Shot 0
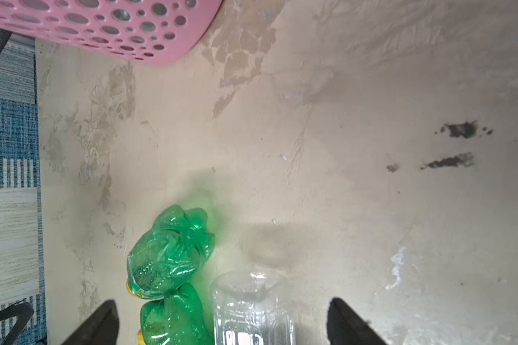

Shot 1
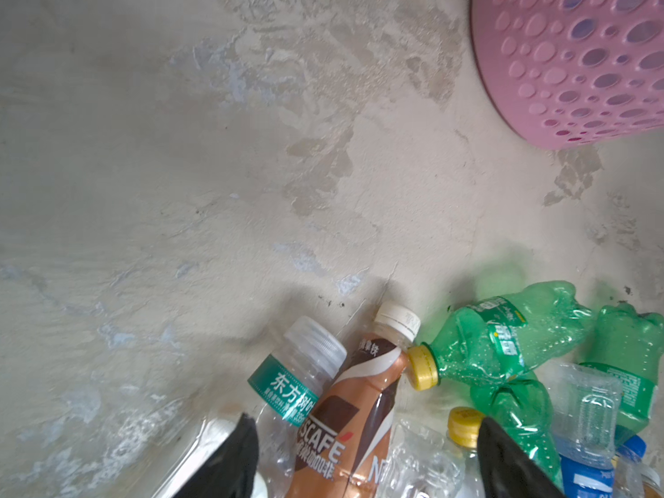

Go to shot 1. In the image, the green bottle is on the right.
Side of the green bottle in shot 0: left.
